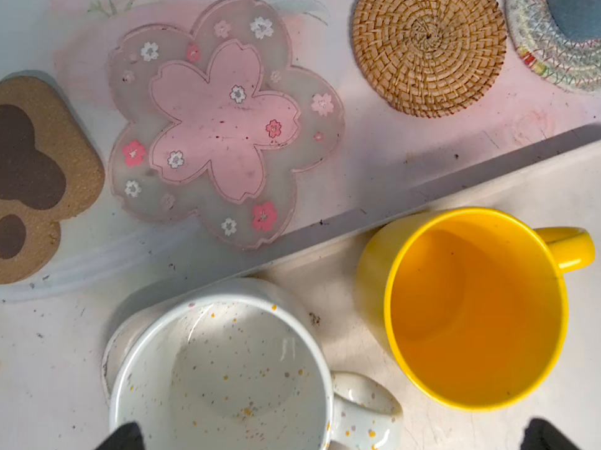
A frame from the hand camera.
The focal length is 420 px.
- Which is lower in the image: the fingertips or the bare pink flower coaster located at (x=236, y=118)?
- the fingertips
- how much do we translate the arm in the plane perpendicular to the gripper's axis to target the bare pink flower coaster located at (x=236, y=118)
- left: 6.4 centimeters / up: 0.1 centimeters
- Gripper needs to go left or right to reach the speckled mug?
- left
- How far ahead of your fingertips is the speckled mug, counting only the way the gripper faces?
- around 10.9 centimeters
